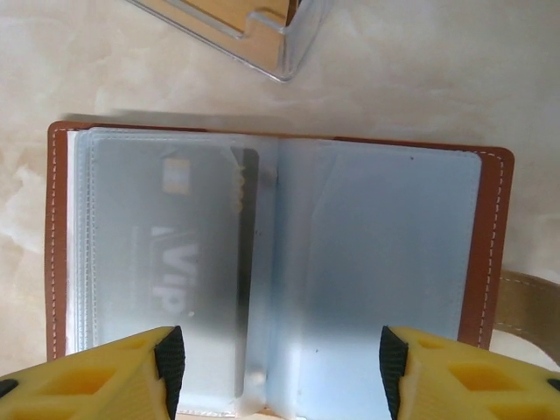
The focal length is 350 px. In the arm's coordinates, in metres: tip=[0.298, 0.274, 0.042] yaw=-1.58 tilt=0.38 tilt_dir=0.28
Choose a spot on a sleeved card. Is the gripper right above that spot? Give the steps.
Sleeved card: at (166, 254)
Where the gripper would land: (288, 315)
Gap right in the picture ≈ -0.040 m
Gap up in the picture ≈ 0.020 m
Picture right, in the arm's axes = (cos(yaw), sin(yaw)) = (cos(-1.58), sin(-1.58)) = (-0.009, -1.000)
Picture up, in the arm's axes = (-sin(yaw), cos(yaw)) = (1.000, -0.009)
Move = gap right * picture right + gap up * picture up = -0.040 * (-0.009, -1.000) + 0.020 * (1.000, -0.009) = (0.020, 0.040) m
New position = tip + move = (0.298, 0.274) + (0.020, 0.040) = (0.318, 0.314) m
Distance to move = sqrt(0.020^2 + 0.040^2) = 0.045 m
Lined up (within 0.02 m)? 0.045 >= 0.02, so no
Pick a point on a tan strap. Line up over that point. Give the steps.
Tan strap: at (529, 302)
Where the gripper would land: (288, 315)
Gap right in the picture ≈ 0.080 m
Gap up in the picture ≈ 0.003 m
Picture right, in the arm's axes = (cos(yaw), sin(yaw)) = (cos(-1.58), sin(-1.58)) = (-0.009, -1.000)
Picture up, in the arm's axes = (-sin(yaw), cos(yaw)) = (1.000, -0.009)
Move = gap right * picture right + gap up * picture up = 0.080 * (-0.009, -1.000) + 0.003 * (1.000, -0.009) = (0.002, -0.080) m
New position = tip + move = (0.298, 0.274) + (0.002, -0.080) = (0.300, 0.194) m
Distance to move = sqrt(0.002^2 + (-0.080)^2) = 0.080 m
Lined up before the move (within 0.02 m)? 0.080 >= 0.02, so no
